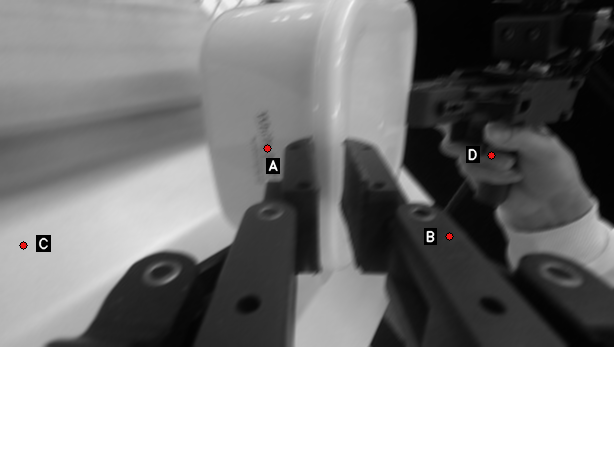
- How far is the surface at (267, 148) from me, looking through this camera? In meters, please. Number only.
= 0.157
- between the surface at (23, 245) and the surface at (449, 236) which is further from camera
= surface at (23, 245)
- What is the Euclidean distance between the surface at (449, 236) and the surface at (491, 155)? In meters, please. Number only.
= 0.209
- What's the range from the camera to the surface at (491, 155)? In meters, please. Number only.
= 0.242
